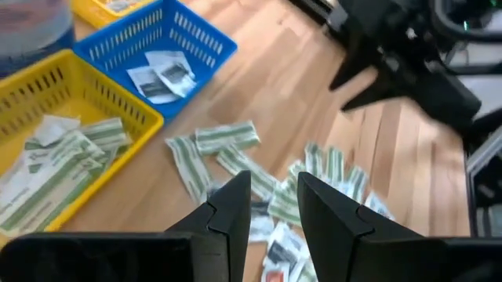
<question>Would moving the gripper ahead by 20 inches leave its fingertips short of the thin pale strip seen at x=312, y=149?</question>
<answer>no</answer>
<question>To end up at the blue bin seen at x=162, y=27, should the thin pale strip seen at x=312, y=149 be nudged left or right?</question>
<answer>left</answer>
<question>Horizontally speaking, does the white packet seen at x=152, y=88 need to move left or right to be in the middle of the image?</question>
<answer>right</answer>
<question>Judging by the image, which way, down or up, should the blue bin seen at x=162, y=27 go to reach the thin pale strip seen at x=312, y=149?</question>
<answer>down</answer>
